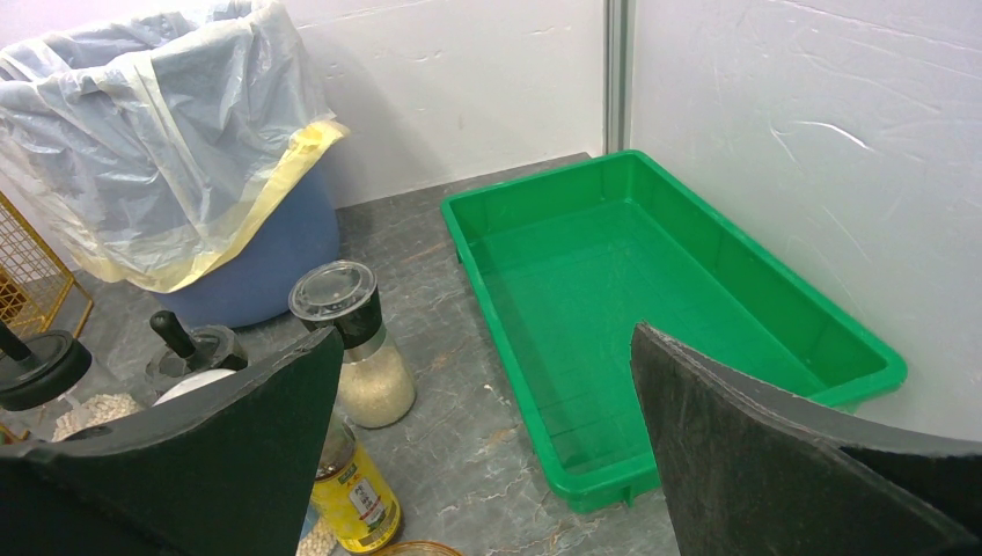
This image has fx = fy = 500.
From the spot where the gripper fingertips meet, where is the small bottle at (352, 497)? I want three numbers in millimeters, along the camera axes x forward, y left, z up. (141, 78, -110)
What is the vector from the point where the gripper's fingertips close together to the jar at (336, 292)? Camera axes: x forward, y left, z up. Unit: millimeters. (198, 104, 8)
